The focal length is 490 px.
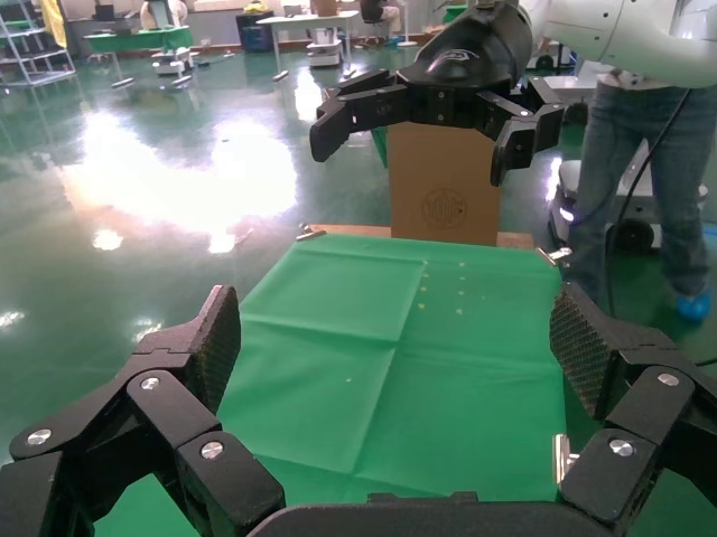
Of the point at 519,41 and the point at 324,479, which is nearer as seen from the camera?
the point at 519,41

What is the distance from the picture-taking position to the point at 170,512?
57.3 cm

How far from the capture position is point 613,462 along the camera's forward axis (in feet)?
0.263

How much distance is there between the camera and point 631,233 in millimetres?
2077

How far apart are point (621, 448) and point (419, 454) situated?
0.595 meters

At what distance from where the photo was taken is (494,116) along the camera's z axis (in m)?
0.290

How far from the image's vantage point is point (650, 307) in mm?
1779

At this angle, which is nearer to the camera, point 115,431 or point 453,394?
point 115,431

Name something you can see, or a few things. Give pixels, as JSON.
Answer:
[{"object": "round logo", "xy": [444, 210]}]

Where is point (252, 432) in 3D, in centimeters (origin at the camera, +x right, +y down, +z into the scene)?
(-14.6, 22.6, 66.8)

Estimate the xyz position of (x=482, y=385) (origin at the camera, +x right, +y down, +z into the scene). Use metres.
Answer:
(0.189, 0.179, 0.739)

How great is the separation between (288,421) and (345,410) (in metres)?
0.082

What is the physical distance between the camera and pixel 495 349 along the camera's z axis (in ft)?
2.647

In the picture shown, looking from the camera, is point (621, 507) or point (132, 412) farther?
point (132, 412)

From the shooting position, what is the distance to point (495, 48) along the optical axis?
313 millimetres

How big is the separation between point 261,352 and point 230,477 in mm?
738

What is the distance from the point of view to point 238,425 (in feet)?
2.220

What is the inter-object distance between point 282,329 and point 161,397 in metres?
0.753
